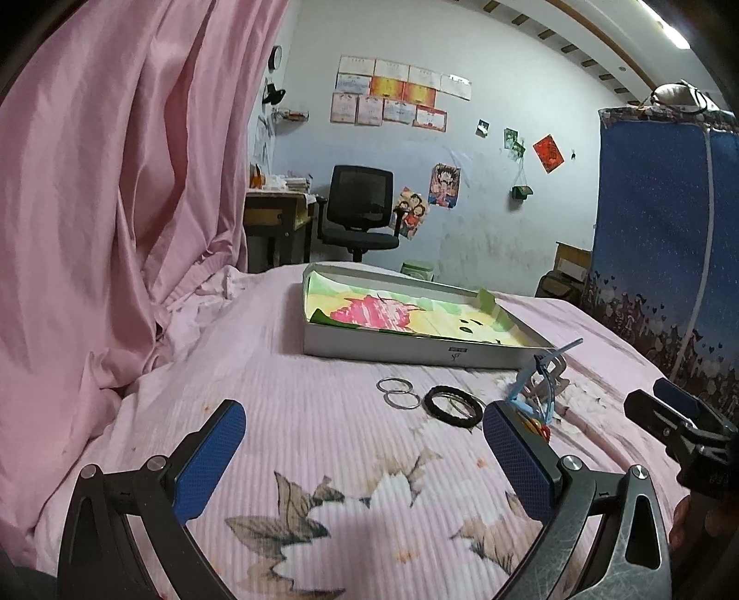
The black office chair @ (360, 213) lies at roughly 191.3 cm from the camera.
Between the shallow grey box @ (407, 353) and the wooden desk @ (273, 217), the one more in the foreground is the shallow grey box.
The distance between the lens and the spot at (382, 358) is 28.2 cm.
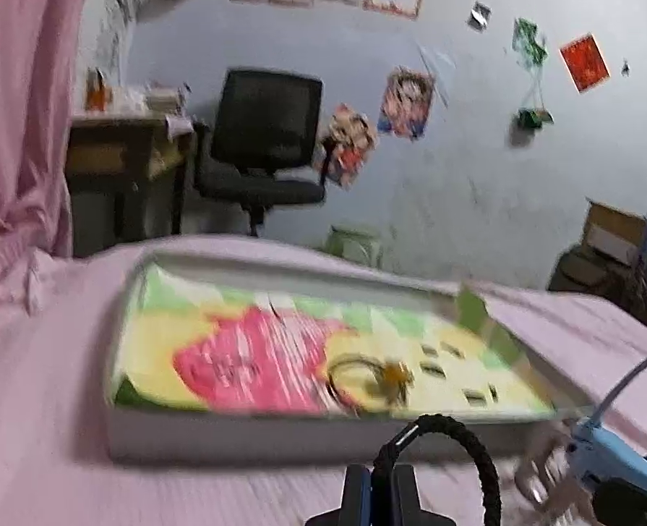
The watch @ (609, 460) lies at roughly 14.3 cm from the camera.
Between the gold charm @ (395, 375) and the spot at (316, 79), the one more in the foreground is the gold charm @ (395, 375).
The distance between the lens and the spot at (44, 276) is 65.1 cm.
